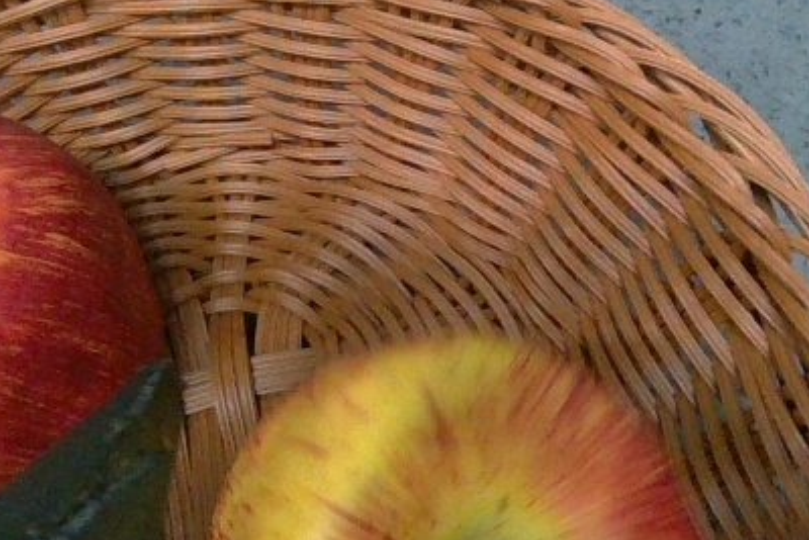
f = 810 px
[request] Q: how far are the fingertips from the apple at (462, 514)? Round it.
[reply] 2cm
